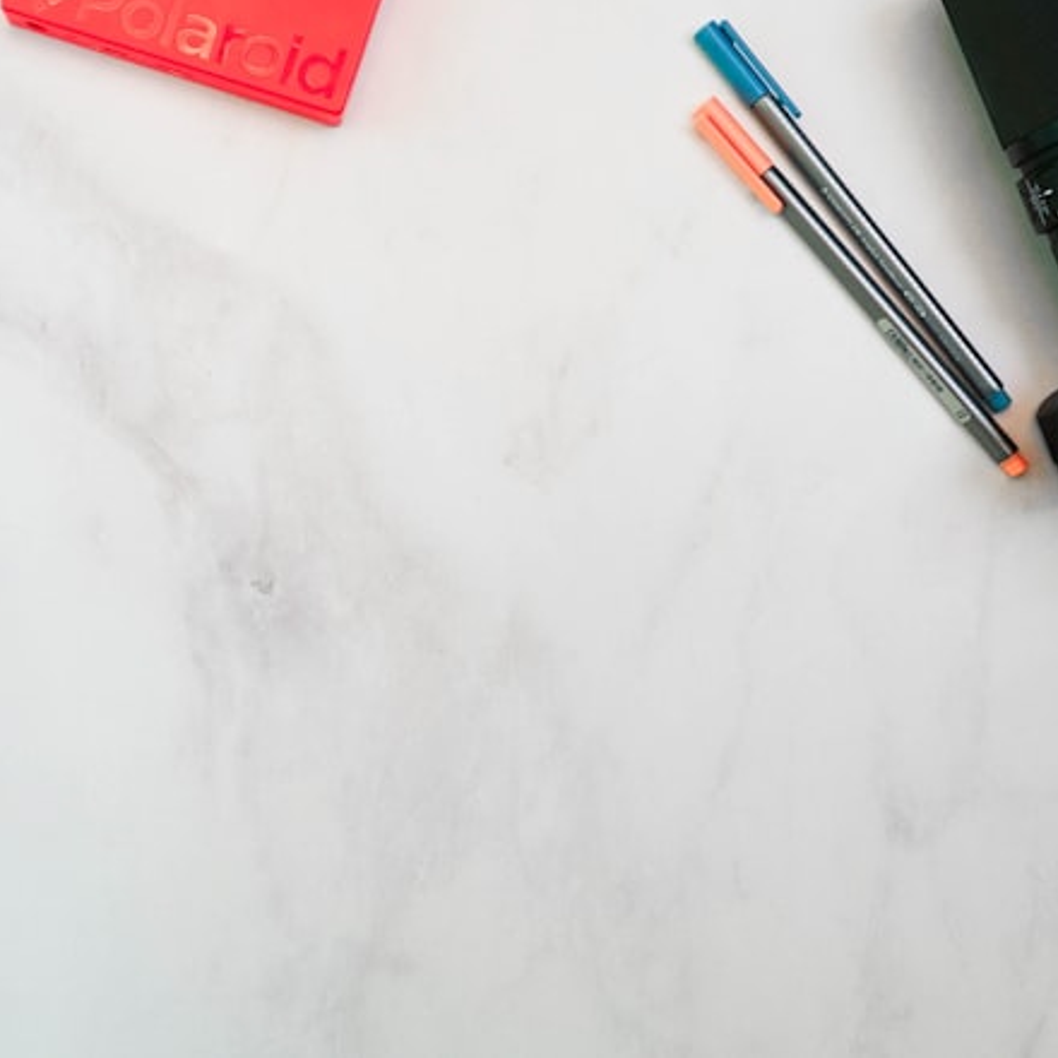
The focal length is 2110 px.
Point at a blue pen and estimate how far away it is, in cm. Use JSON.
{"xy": [842, 200], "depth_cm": 69.7}
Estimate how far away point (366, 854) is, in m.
0.680
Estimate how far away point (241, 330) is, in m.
0.695
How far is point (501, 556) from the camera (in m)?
0.690
